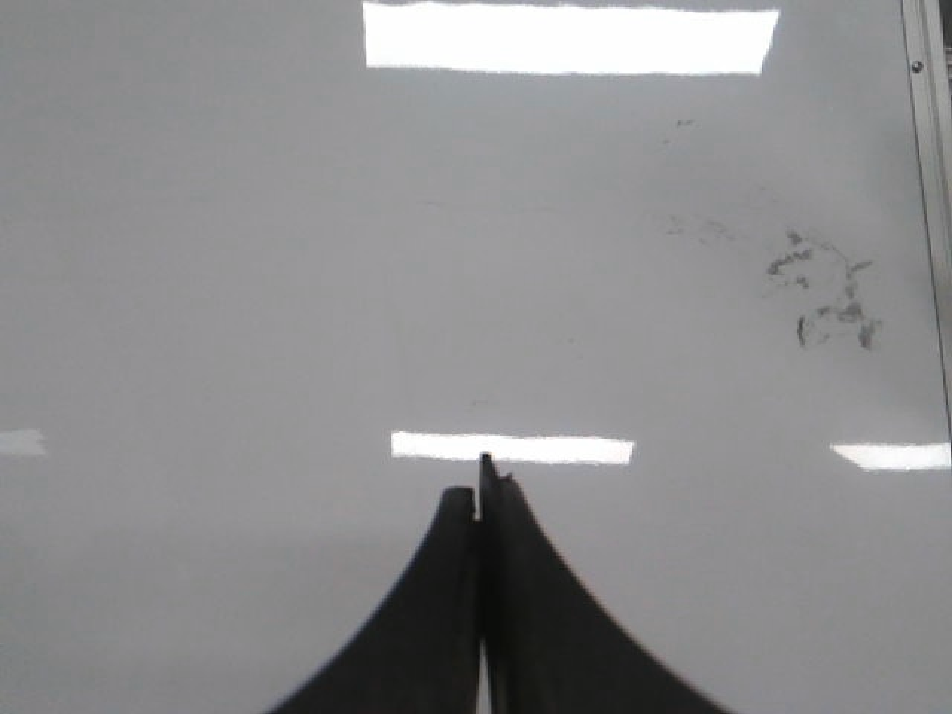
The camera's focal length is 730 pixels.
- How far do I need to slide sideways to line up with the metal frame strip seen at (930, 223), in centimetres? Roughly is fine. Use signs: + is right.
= +22
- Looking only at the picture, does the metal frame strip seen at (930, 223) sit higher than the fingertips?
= yes
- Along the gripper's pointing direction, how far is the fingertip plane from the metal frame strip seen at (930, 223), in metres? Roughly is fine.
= 0.27
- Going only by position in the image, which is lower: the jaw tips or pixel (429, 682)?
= pixel (429, 682)
